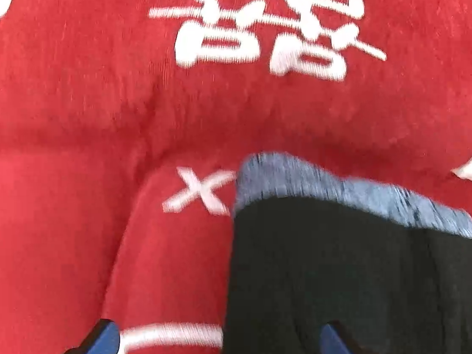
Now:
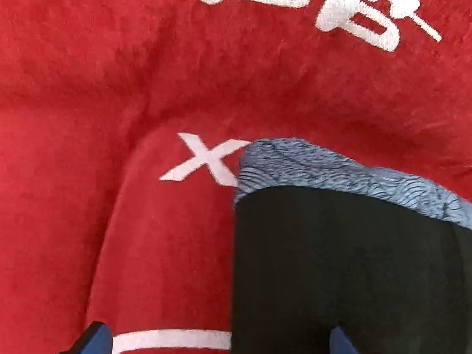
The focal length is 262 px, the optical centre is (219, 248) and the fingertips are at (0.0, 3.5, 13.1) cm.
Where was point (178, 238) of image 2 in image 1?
[176, 253]
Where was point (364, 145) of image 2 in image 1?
[338, 163]
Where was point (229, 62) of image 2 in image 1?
[206, 110]
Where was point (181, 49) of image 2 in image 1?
[169, 102]
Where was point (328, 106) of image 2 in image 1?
[295, 135]
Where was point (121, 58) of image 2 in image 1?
[125, 111]
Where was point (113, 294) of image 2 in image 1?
[122, 300]
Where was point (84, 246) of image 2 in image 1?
[99, 262]
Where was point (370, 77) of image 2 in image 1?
[326, 105]
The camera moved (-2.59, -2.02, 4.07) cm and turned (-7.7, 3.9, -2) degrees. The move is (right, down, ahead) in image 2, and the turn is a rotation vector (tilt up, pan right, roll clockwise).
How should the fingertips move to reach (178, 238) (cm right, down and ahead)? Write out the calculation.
Same point in image 1: (176, 253)
Lens distortion: small
Without the rotation = (176, 253) rotated by (7.7, -3.9, 2) degrees = (158, 216)
Disparity in y = 216 - 238 = -22 px
Pixels from centre = 216 - 248 = -32 px
Depth = (focal length * move down - pixels from centre * move ahead) / disparity = (262 * (-2.02) - (-32) * 4.07) / (-22) = (-529.24 - (-130.24)) / (-22) = -399 / (-22) = 18.1 cm
Right of the camera = (x - centre x) * depth / focal length = (178 - 219) * 18.1 / 262 = -2.8 cm
Down from the camera = (y - centre y) * depth / focal length = (238 - 248) * 18.1 / 262 = -0.7 cm
From the fingertips = (right, down, depth) - fingertips = (-2.8, -0.7, 18.1) - (0.0, 3.5, 13.1) = (-2.8, -4.2, 5.0) cm
Between the fingers? no
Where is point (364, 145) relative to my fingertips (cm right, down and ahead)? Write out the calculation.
Same point in image 1: (338, 163)
Lens distortion: too large to triangulate
Estimated depth: about 21.8 cm
Right of the camera: about 14.5 cm
Down from the camera: about -10.3 cm
From the fingertips = (right, down, depth) - fingertips = (14.5, -10.3, 21.8) - (0.0, 3.5, 13.1) = (14.5, -13.8, 8.7) cm
Between the fingers? no
